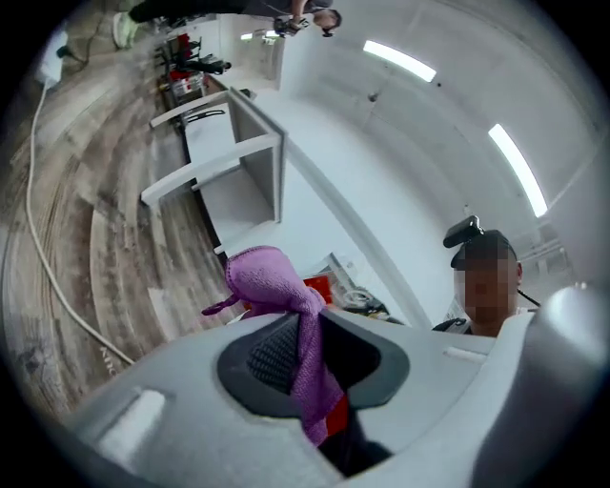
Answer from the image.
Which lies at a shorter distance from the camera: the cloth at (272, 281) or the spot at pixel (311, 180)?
The cloth at (272, 281)
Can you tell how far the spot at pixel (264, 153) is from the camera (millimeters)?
801 millimeters
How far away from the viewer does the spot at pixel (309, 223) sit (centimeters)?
155.6 centimeters
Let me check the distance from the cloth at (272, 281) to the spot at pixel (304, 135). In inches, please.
95.8 inches
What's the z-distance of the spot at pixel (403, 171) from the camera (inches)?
81.6 inches
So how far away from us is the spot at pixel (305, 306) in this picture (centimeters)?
9.6 centimeters
